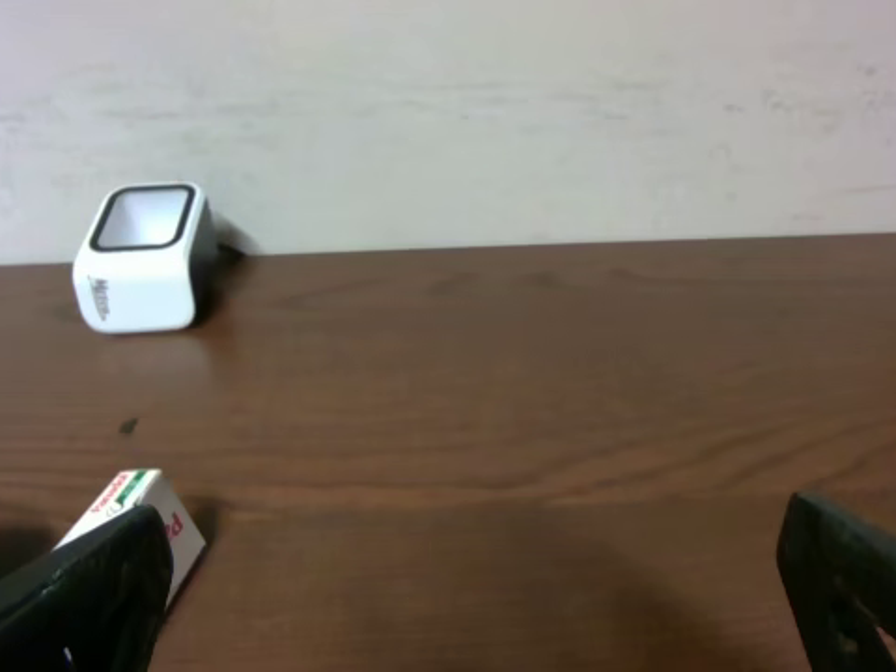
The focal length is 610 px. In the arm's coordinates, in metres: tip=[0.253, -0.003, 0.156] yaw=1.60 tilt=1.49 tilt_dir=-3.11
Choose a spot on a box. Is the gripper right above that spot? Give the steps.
Box: pixel (139, 486)
Spot straight below the gripper: below the picture
Gap right in the picture: about -0.147 m
Gap up in the picture: about 0.131 m
Picture right, in the arm's axes = (cos(yaw), sin(yaw)) = (cos(1.60), sin(1.60)) = (-0.029, 1.000)
Picture up, in the arm's axes = (-sin(yaw), cos(yaw)) = (-1.000, -0.029)
Move = gap right * picture right + gap up * picture up = -0.147 * (-0.029, 1.000) + 0.131 * (-1.000, -0.029) = (-0.127, -0.151) m
Target = tip + move = (0.253, -0.003) + (-0.127, -0.151) = (0.126, -0.154) m
Length of the move = sqrt((-0.127)^2 + (-0.151)^2) = 0.197 m
Lined up (within 0.02 m)? 0.197 >= 0.02, so no
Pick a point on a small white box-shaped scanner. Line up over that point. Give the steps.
Small white box-shaped scanner: pixel (146, 252)
Spot straight below the gripper: below the picture
Gap right in the picture: about -0.247 m
Gap up in the picture: about 0.366 m
Picture right, in the arm's axes = (cos(yaw), sin(yaw)) = (cos(1.60), sin(1.60)) = (-0.029, 1.000)
Picture up, in the arm's axes = (-sin(yaw), cos(yaw)) = (-1.000, -0.029)
Move = gap right * picture right + gap up * picture up = -0.247 * (-0.029, 1.000) + 0.366 * (-1.000, -0.029) = (-0.359, -0.258) m
Target = tip + move = (0.253, -0.003) + (-0.359, -0.258) = (-0.106, -0.261) m
Length of the move = sqrt((-0.359)^2 + (-0.258)^2) = 0.442 m
Lined up already (within 0.02 m)? 0.442 >= 0.02, so no
